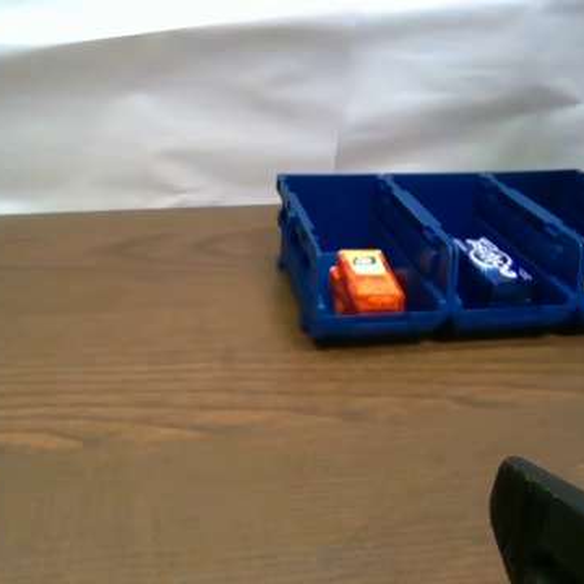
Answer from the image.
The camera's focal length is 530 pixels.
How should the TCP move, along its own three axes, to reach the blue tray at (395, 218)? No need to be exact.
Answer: Right: 0.12 m / down: 0.07 m / forward: 0.36 m
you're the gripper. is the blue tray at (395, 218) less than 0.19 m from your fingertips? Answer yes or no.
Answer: No
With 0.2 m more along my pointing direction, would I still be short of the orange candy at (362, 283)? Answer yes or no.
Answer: Yes
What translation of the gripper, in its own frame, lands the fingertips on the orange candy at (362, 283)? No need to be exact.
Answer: Right: 0.08 m / down: 0.09 m / forward: 0.29 m
